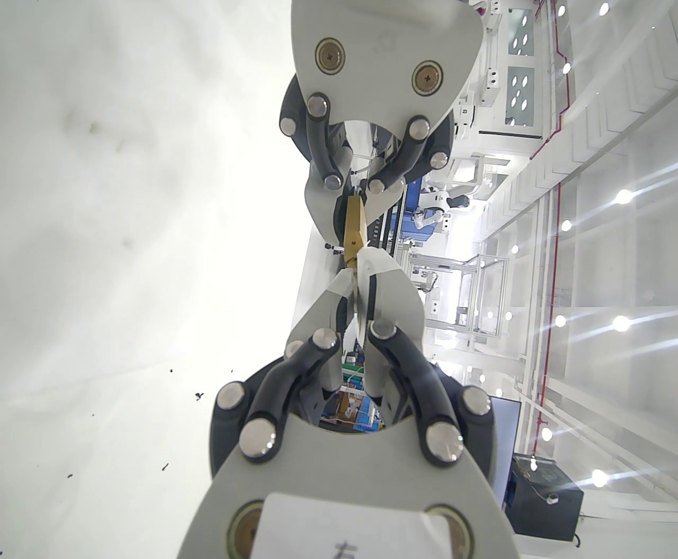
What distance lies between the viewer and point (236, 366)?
0.33m

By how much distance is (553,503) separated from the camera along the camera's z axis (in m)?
2.04

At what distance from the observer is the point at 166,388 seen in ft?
0.73

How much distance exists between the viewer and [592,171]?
11.974ft

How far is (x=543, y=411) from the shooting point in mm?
3751

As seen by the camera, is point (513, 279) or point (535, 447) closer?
point (535, 447)

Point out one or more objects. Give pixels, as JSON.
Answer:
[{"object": "key", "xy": [362, 312]}]

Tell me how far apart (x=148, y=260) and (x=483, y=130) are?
6.54 meters

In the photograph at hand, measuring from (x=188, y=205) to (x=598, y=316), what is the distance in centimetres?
471.4

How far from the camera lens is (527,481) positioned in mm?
2152

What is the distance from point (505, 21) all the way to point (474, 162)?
3.11m

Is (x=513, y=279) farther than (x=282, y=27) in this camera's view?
Yes

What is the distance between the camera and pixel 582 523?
2073mm

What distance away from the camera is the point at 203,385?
27.2cm

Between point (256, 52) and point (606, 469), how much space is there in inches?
187.38

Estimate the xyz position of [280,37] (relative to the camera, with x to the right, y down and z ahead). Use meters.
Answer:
(-0.081, -0.284, 0.295)

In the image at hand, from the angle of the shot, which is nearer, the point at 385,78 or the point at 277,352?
the point at 385,78

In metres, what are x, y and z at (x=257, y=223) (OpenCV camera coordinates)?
(-0.113, -0.058, 0.324)
